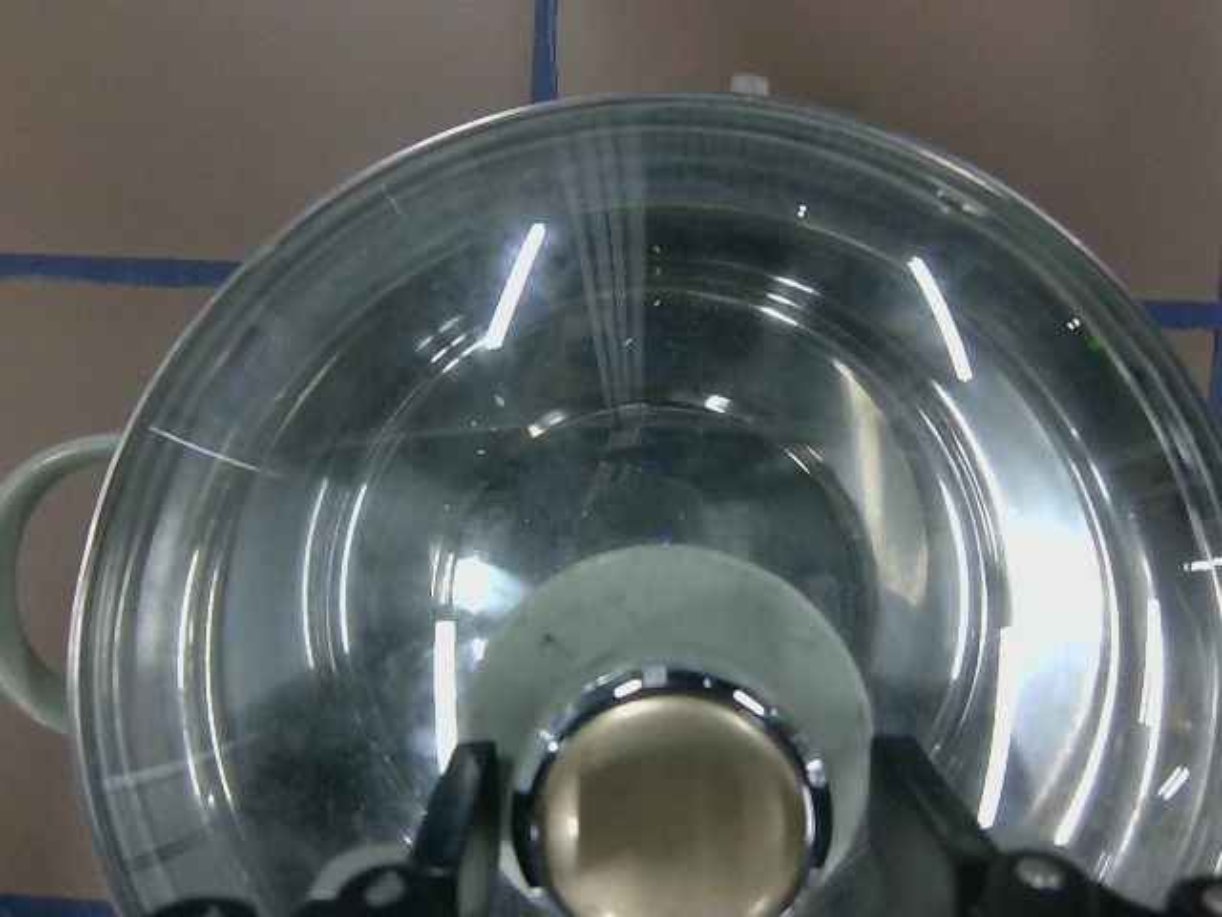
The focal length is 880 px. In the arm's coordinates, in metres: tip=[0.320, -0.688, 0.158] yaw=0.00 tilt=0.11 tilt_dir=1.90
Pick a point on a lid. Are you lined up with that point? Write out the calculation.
Lid: at (749, 344)
Where the gripper would land: (682, 784)
Offset right in the image ≈ 0.022 m
Offset up in the image ≈ 0.089 m
Image right, in the arm's axes = (cos(yaw), sin(yaw)) = (cos(0.00), sin(0.00)) = (1.000, 0.000)
Image up, in the arm's axes = (-sin(yaw), cos(yaw)) = (0.000, 1.000)
Move = offset right · image right + offset up · image up = 0.022 · (1.000, 0.000) + 0.089 · (0.000, 1.000) = (0.022, 0.089) m
Target = tip + move = (0.320, -0.688) + (0.022, 0.089) = (0.342, -0.599) m
Length of the move = √(0.022² + 0.089²) = 0.092 m
Lined up (within 0.02 m)? 0.092 ≥ 0.02, so no
